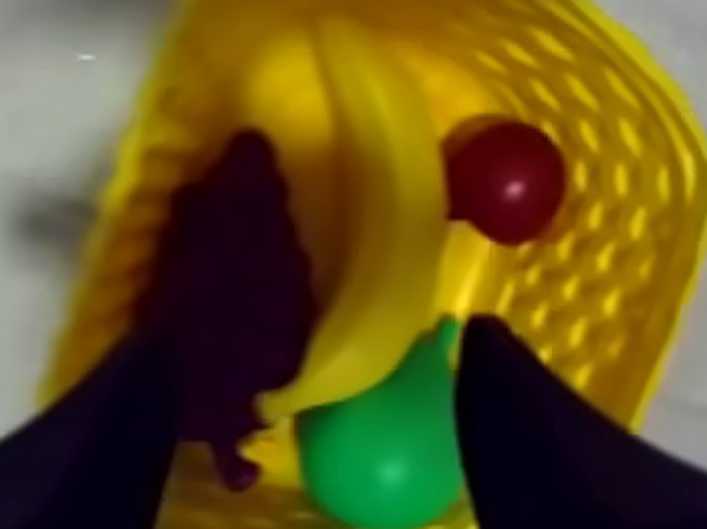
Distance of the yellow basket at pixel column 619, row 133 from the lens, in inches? 10.4 in
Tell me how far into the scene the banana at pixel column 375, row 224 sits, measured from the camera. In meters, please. 0.274 m
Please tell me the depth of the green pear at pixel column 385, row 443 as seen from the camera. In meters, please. 0.260 m
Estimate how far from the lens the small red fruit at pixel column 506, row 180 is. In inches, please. 11.0 in
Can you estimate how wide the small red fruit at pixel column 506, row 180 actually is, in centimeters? 4.4 cm
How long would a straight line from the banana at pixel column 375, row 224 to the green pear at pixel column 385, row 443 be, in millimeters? 77 mm
